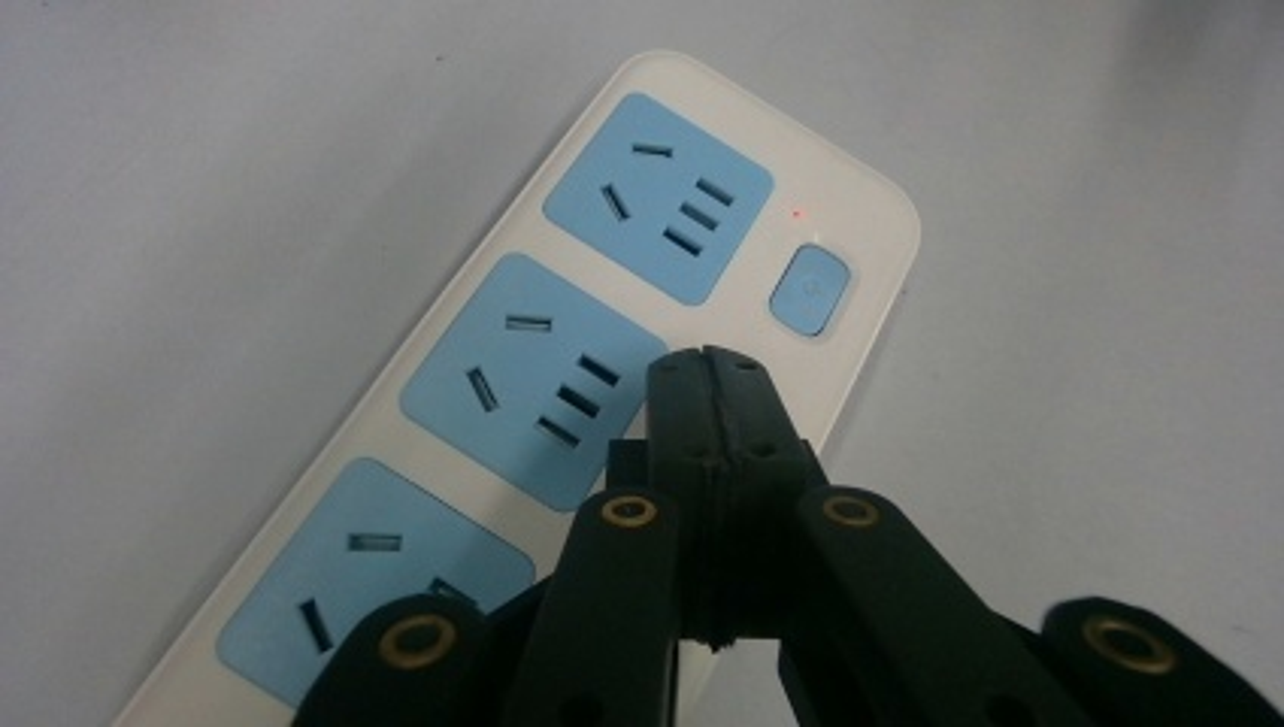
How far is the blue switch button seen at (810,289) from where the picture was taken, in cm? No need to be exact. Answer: ~12 centimetres
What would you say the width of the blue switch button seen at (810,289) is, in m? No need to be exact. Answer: ~0.01 metres
